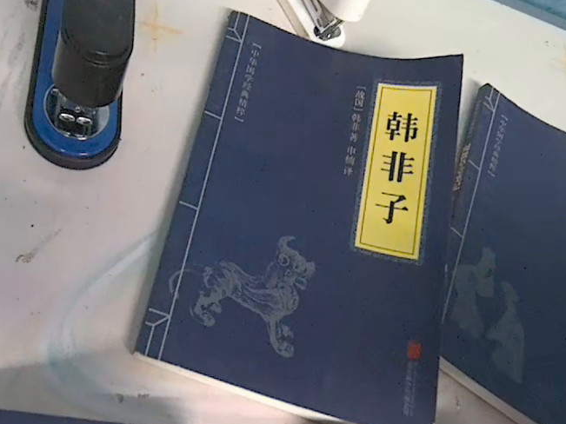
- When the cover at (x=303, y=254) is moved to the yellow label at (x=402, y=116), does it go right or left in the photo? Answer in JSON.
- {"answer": "right"}
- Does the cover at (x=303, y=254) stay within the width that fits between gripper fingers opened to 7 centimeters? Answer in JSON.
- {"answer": false}
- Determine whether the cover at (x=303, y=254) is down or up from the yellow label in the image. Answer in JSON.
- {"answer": "down"}
